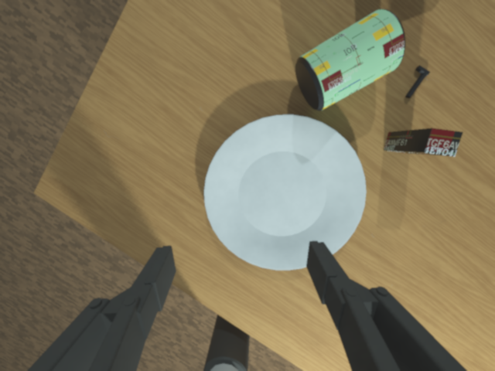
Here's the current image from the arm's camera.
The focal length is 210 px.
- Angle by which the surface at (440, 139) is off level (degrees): 0°
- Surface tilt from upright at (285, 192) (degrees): 90°
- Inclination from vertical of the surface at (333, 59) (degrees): 78°
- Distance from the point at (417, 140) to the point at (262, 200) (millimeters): 223 millimeters
